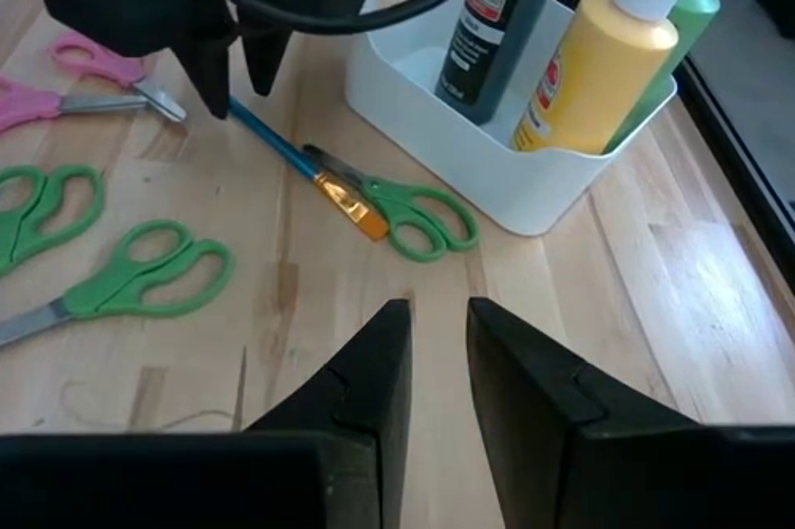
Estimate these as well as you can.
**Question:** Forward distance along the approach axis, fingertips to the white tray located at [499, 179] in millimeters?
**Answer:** 208 mm.

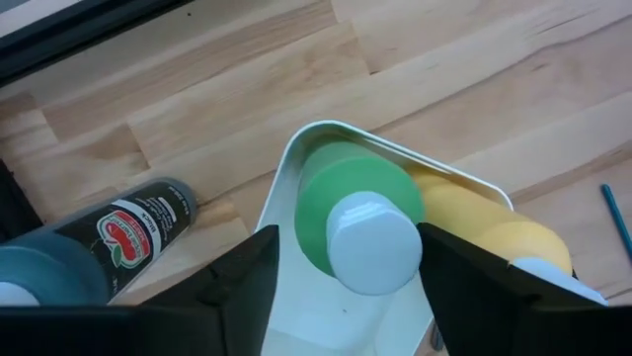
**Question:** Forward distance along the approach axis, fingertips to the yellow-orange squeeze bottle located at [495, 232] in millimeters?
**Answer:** 13 mm.

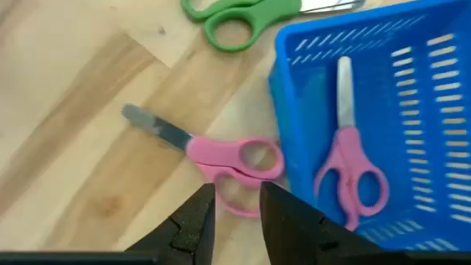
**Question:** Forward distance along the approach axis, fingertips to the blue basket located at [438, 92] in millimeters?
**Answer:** 78 mm.

